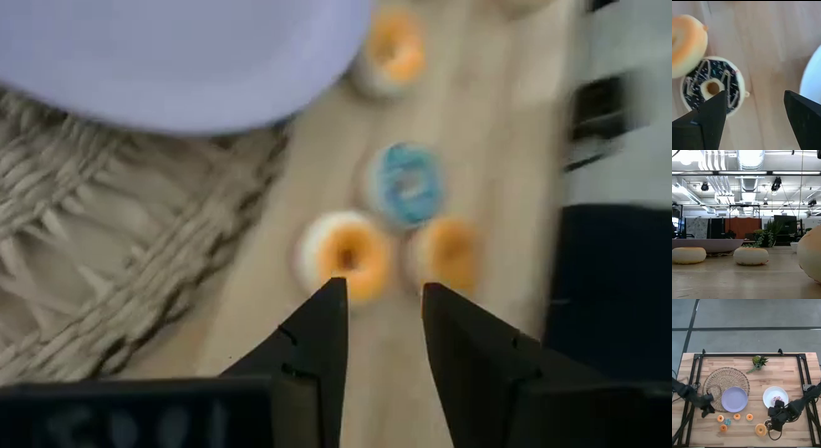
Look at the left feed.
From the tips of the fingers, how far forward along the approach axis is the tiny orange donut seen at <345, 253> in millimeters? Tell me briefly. Approximately 88 millimeters.
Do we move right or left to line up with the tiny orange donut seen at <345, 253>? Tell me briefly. For the tiny orange donut seen at <345, 253>, it's left.
